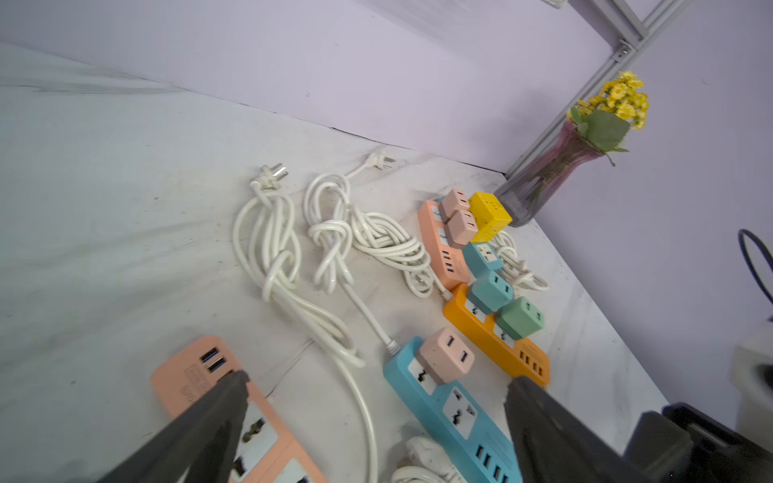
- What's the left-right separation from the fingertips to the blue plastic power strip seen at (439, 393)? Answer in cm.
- Right by 6.3cm.
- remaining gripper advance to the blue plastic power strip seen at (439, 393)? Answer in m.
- 0.124m.
